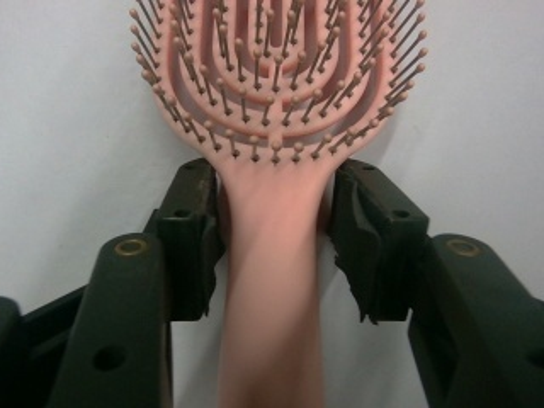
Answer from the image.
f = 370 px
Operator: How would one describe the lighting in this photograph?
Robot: The lighting is soft and somewhat dim, with only faint shadows.
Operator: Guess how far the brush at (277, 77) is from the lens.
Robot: Approximately 93 mm
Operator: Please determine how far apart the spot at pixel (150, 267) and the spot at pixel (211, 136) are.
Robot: Approximately 39 mm
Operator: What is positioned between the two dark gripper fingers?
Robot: The handle of a pink hairbrush is positioned between the two dark gripper fingers.
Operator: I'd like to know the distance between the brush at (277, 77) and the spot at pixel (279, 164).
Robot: Approximately 22 mm
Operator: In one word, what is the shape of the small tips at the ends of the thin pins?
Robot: Round
